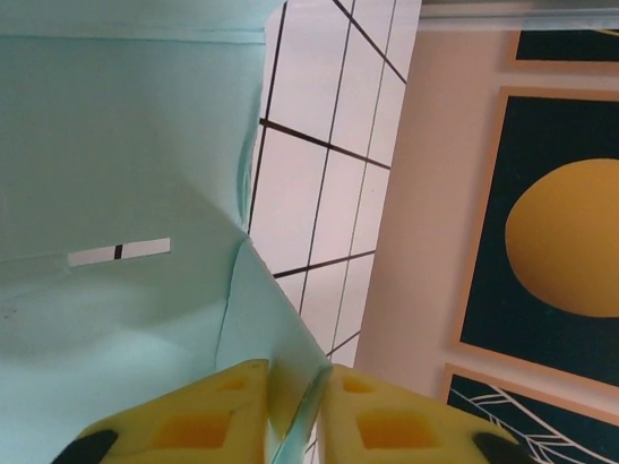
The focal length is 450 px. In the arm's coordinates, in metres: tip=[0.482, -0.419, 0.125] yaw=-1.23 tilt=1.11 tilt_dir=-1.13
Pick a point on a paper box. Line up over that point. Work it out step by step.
Paper box: at (85, 174)
Spot straight below the gripper: (0, 280)
Gap right in the image ≈ 0.036 m
Gap up in the image ≈ 0.024 m
Image right, in the arm's axes = (cos(yaw), sin(yaw)) = (cos(-1.23), sin(-1.23)) = (0.334, -0.942)
Image up, in the arm's axes = (-sin(yaw), cos(yaw)) = (0.942, 0.334)
Move = gap right × image right + gap up × image up = 0.036 × (0.334, -0.942) + 0.024 × (0.942, 0.334) = (0.035, -0.026) m
Goal = tip + move = (0.482, -0.419) + (0.035, -0.026) = (0.517, -0.445) m
Length of the move = √(0.035² + (-0.026)²) = 0.044 m
Lined up before moving (within 0.02 m)? 0.044 ≥ 0.02, so no
